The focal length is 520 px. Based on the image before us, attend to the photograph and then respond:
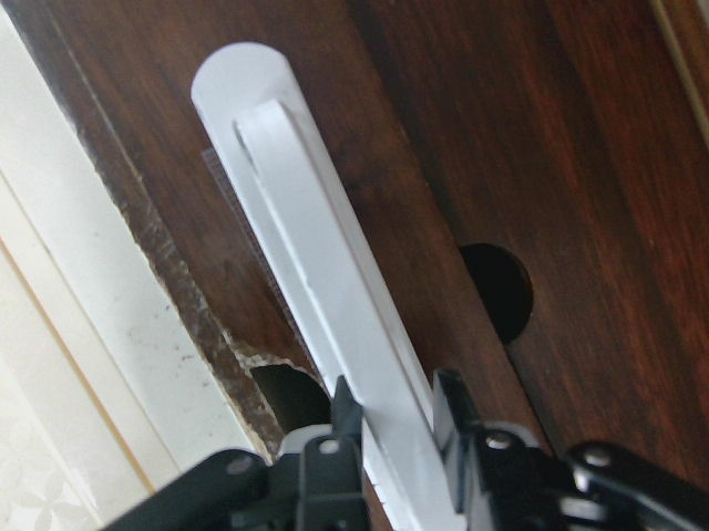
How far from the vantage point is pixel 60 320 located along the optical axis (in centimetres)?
17.1

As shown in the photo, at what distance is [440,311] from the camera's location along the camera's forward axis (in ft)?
0.586

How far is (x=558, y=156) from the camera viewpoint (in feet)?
0.580

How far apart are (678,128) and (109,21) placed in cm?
19.0

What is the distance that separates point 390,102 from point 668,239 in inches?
4.31

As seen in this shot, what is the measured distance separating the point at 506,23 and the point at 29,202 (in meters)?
0.166

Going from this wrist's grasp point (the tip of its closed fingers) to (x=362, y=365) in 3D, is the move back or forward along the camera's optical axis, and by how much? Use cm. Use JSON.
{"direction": "back", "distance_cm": 2.1}

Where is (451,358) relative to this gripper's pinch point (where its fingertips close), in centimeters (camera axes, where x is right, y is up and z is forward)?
(1.9, 0.5, 2.1)

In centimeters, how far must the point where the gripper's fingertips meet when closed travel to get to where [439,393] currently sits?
2.3

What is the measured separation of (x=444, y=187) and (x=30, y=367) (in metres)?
0.151

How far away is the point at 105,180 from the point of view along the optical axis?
0.164m

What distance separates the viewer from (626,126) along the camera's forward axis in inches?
7.00

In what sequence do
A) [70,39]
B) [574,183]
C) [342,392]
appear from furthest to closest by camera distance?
1. [574,183]
2. [70,39]
3. [342,392]

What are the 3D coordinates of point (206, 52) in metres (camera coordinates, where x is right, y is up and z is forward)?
(-0.049, 0.066, 0.163)

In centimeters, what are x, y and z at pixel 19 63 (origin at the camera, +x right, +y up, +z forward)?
(-10.8, 6.3, 16.1)

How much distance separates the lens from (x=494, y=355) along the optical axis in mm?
182

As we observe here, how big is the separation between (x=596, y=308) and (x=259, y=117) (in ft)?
0.430

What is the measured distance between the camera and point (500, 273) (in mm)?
179

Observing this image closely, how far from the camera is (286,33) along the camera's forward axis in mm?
165

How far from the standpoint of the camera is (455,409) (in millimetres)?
125

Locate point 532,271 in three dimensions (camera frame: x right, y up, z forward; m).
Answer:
(0.059, -0.003, 0.180)

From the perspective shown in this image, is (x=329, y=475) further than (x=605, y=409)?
No

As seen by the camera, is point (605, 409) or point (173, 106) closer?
point (173, 106)

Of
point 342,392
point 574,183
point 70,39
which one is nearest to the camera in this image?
point 342,392

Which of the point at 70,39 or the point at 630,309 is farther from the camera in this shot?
the point at 630,309

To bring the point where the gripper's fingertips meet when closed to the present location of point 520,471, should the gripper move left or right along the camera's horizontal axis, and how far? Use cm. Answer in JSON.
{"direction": "right", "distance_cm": 1.7}

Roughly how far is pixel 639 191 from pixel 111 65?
0.179 metres
